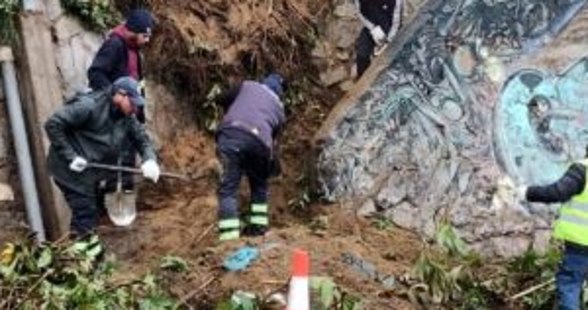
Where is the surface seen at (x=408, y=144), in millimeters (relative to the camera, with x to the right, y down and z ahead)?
(975, -91, 11104)

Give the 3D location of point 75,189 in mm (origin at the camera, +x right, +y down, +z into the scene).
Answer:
(-1563, 246, 9387)

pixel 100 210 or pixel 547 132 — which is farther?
pixel 547 132

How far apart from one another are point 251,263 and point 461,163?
329 cm

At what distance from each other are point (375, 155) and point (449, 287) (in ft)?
6.67

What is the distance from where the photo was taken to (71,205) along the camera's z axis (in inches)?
371

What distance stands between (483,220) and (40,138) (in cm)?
383

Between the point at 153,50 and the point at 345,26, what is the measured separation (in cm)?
226

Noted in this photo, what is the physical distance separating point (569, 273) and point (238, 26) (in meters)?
4.25

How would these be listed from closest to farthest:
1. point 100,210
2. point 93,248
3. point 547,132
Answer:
point 93,248, point 100,210, point 547,132

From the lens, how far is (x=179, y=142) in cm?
1123

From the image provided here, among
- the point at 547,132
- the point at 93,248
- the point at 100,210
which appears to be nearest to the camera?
the point at 93,248

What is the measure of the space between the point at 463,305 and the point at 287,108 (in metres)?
3.34

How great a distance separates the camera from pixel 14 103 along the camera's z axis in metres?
10.3

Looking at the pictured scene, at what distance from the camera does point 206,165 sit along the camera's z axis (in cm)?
1107

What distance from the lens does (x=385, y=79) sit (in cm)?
1112

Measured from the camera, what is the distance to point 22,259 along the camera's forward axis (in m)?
7.55

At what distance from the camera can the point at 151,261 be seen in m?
9.47

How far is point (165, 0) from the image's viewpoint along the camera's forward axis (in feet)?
37.6

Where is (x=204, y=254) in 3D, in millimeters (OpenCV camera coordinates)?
(-611, 679, 8981)

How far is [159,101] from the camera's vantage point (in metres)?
11.2
